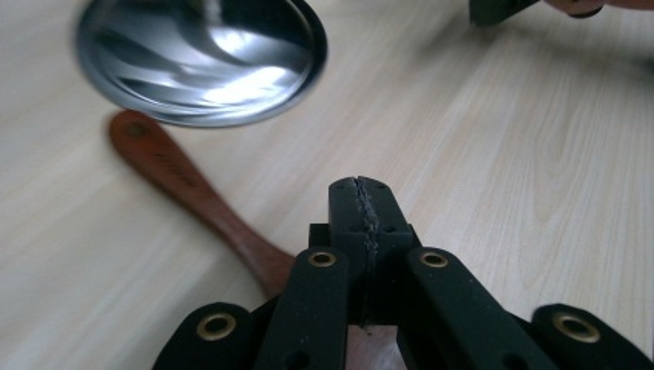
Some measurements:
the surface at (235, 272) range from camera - 14.2 centimeters
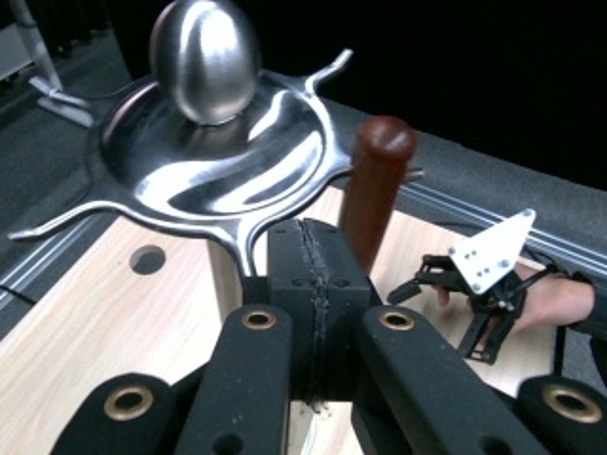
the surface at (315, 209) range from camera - 63.3 centimeters
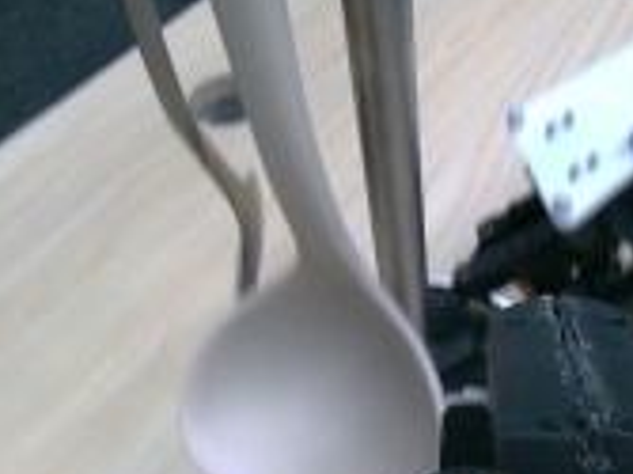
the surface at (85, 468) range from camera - 38.9 centimeters
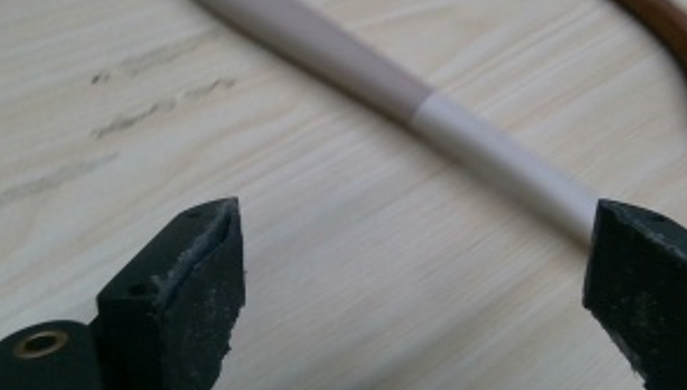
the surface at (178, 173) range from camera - 16.9 centimeters
